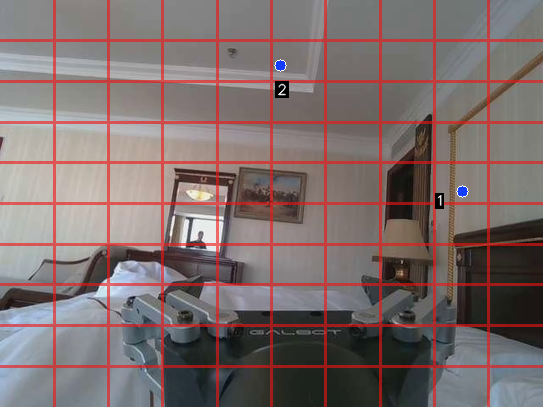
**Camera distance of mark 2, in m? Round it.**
That's 2.9 metres.

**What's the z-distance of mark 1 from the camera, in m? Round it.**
I'd say 2.1 metres.

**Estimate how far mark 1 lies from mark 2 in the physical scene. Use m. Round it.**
Approximately 1.8 metres.

